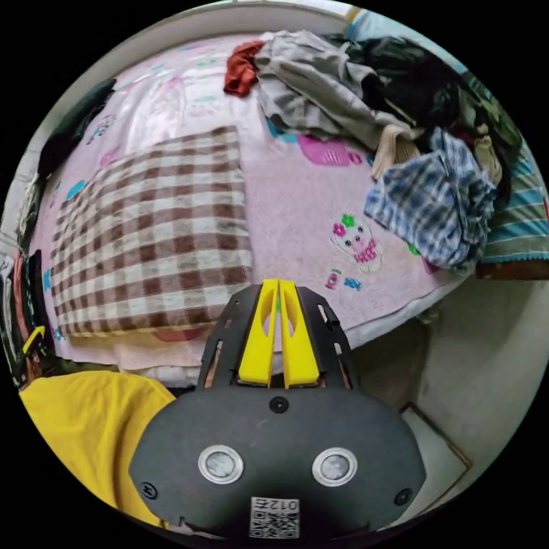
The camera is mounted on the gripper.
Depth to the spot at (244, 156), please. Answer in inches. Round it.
Roughly 11 in

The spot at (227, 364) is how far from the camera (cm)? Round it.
Roughly 6 cm

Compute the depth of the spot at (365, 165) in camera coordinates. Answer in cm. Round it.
Roughly 31 cm

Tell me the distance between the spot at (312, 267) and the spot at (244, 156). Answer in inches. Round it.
Roughly 11 in

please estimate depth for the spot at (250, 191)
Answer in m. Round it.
Roughly 0.27 m

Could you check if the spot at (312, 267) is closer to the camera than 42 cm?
Yes

